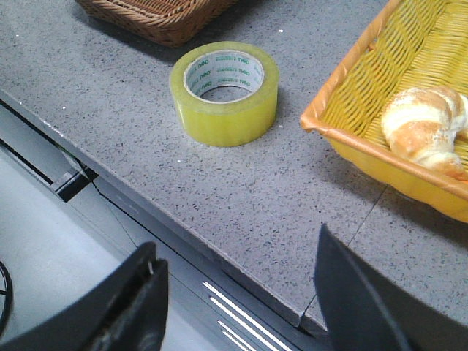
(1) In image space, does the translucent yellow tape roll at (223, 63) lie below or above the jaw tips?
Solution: above
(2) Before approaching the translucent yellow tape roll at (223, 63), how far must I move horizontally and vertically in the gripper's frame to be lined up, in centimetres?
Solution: 1.5 cm left, 3.8 cm up
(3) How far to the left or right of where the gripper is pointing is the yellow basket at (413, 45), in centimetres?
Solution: 20.5 cm right
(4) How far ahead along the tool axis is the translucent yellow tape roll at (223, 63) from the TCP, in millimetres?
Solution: 315 mm
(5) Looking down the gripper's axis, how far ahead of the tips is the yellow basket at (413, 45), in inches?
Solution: 13.6 in
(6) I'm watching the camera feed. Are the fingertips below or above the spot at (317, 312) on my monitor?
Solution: above
